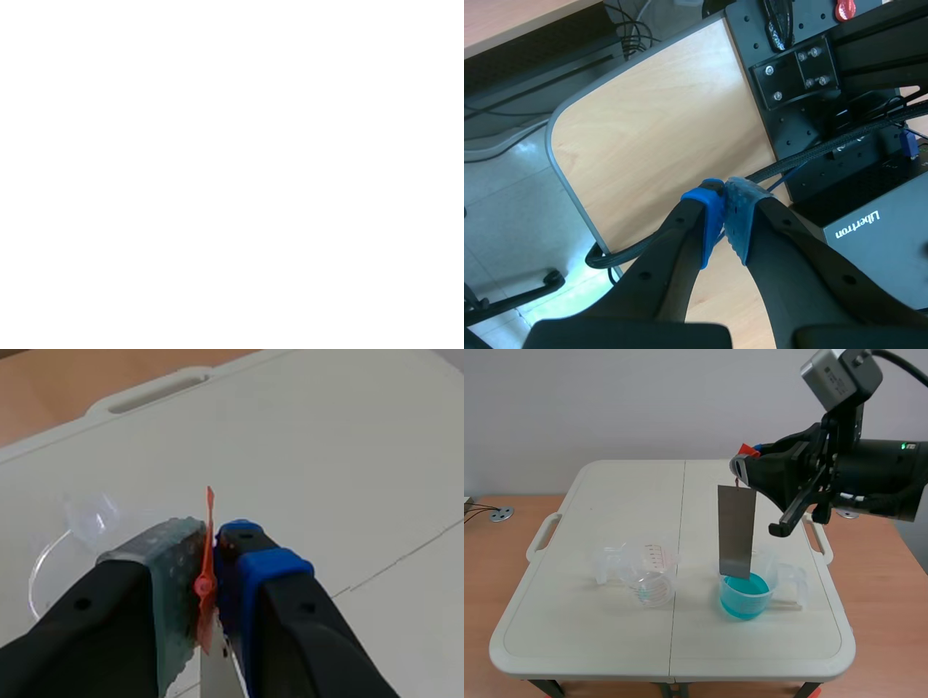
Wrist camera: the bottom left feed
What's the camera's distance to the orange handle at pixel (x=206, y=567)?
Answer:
5.0 in
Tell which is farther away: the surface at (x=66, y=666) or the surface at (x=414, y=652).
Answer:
the surface at (x=414, y=652)
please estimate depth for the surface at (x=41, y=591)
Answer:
16.0 in
